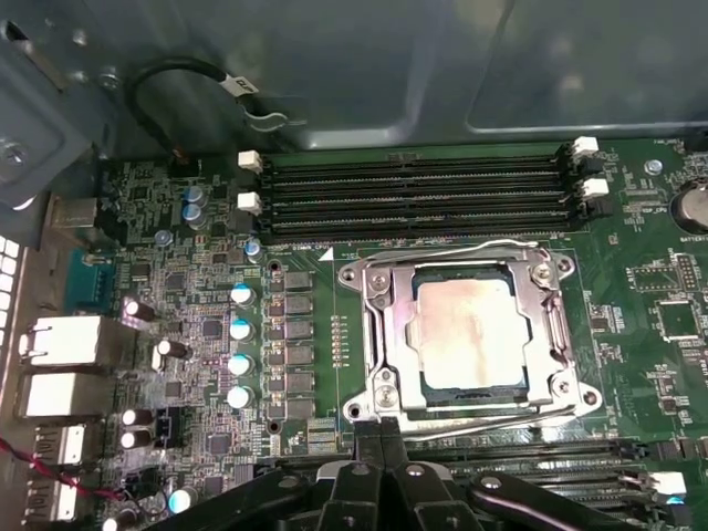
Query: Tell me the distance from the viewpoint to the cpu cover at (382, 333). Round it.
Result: The depth is 18 cm.
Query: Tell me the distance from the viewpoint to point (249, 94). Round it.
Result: The depth is 17 cm.
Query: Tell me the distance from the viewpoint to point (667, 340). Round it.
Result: The depth is 18 cm.
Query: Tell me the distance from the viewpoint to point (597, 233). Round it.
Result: The depth is 20 cm.
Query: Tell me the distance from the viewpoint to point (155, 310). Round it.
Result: The depth is 19 cm.
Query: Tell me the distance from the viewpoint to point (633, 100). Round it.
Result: The depth is 19 cm.
